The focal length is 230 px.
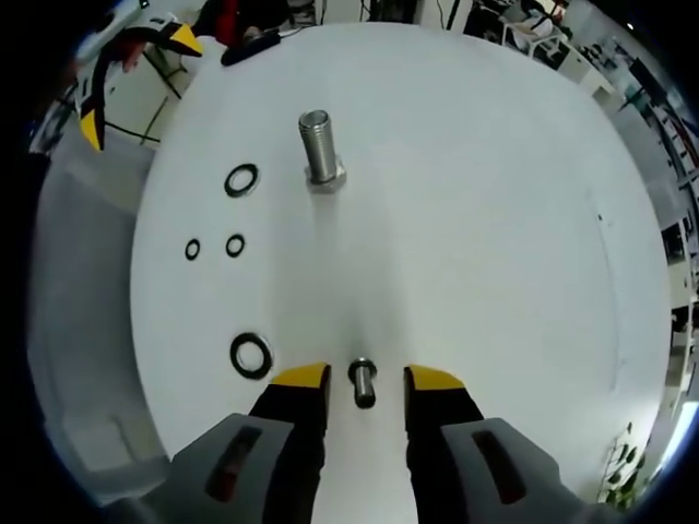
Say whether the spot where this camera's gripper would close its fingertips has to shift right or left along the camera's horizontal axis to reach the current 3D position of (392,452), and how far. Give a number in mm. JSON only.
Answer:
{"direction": "right", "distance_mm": 22}

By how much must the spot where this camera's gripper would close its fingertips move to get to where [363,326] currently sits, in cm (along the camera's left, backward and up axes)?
(0.0, -2.6, 2.2)

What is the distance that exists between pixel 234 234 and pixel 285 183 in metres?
0.058

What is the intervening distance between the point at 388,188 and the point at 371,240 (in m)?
0.046

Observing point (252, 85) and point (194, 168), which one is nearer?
point (194, 168)

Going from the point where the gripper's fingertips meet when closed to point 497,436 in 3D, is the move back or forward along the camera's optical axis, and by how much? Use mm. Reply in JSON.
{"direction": "back", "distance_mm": 80}

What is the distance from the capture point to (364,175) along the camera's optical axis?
0.577ft

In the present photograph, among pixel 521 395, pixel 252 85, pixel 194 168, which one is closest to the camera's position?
pixel 521 395

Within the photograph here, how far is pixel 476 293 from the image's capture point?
0.157 m

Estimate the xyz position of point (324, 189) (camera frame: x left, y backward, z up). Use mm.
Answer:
(25, -168, 59)

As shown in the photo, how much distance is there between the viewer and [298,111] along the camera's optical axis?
19.3 centimetres

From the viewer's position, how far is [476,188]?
176mm

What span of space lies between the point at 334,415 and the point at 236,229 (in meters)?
0.158

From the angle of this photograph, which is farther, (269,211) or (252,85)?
(252,85)

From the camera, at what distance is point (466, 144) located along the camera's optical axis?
18.8 centimetres

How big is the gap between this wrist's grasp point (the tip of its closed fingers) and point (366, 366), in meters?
0.017

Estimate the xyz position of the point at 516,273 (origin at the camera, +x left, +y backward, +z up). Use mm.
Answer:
(-132, -161, -5)

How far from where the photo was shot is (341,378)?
0.472ft

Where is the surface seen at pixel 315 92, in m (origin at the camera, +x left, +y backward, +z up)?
(0.047, -0.201, 0.195)

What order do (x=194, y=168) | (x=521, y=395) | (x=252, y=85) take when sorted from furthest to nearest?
1. (x=252, y=85)
2. (x=194, y=168)
3. (x=521, y=395)

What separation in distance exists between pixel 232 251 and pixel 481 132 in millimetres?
268

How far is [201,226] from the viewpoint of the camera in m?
0.166

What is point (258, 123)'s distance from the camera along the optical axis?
0.625ft

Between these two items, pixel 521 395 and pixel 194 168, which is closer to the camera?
pixel 521 395

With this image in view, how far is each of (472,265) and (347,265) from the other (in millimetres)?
94

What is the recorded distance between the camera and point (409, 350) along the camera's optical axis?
148mm

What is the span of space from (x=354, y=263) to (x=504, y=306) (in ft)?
0.401
